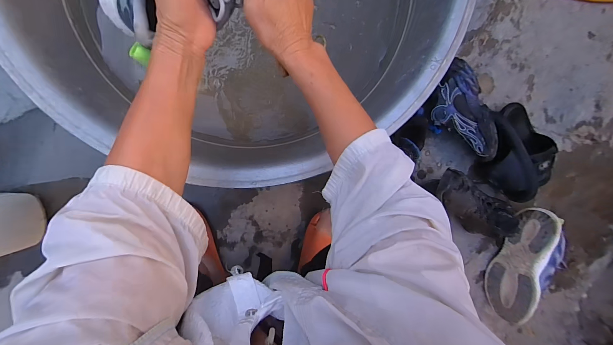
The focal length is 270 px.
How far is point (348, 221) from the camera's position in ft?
0.968

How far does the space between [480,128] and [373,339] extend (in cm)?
58.6

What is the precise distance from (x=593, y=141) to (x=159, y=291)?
1122 mm

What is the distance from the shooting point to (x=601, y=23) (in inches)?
26.15

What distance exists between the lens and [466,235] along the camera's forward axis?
782mm

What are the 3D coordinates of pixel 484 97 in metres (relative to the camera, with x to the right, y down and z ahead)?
(0.462, -0.195, 0.692)

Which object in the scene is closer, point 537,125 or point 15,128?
point 15,128

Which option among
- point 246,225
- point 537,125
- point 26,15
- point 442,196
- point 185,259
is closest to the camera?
point 185,259

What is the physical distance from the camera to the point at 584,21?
678mm

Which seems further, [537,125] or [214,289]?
[537,125]

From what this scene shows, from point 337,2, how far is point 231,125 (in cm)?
32.4

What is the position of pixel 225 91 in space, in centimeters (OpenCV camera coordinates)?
(-16.3, -16.3, 53.9)

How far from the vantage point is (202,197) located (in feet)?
2.092

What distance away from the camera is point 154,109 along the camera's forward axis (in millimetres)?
272

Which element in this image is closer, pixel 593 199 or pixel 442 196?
pixel 442 196

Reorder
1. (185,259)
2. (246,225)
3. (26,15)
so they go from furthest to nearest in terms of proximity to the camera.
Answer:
(246,225) → (26,15) → (185,259)

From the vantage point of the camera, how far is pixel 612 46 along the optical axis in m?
0.687

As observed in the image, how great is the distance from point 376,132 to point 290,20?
0.499 ft

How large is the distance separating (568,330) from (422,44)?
40.74 inches

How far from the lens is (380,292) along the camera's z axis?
21.2 centimetres

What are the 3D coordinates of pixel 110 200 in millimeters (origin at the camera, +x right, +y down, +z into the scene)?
(-175, 25, 238)

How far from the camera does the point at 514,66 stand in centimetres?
67.8

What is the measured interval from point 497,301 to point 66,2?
3.873 feet
